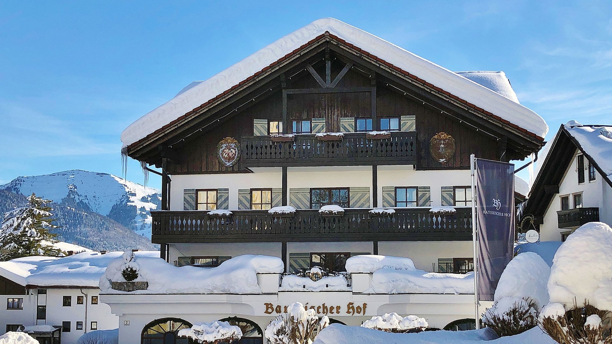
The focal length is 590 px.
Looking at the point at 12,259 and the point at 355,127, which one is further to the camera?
the point at 12,259

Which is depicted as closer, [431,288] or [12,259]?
[431,288]

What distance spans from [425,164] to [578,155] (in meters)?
9.85

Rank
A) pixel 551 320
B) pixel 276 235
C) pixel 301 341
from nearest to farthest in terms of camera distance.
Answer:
pixel 551 320
pixel 301 341
pixel 276 235

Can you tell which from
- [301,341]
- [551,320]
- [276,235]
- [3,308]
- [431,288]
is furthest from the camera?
[3,308]

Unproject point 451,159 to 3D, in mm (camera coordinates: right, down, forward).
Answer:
(5655, -488, 22781)

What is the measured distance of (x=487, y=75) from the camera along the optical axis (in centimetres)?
2628

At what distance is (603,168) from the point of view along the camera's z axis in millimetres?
24297

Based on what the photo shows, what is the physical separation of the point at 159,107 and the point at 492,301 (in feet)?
45.6

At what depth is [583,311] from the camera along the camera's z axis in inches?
318

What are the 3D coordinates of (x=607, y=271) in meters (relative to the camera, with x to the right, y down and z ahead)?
(4.10, 1.35, 7.98)

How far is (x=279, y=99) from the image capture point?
78.4ft

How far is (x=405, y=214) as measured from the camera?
21359mm

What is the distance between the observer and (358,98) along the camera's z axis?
23.6 metres

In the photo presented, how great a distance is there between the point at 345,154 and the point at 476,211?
6.32 metres

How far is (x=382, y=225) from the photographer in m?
21.3

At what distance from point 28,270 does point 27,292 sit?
1497 millimetres

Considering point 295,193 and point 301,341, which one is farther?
point 295,193

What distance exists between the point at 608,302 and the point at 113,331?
2714 centimetres

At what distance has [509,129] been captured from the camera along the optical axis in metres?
21.4

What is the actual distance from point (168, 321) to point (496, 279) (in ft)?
34.9

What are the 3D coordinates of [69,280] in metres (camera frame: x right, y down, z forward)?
(-13.88, 6.36, 34.50)

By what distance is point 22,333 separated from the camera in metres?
14.6
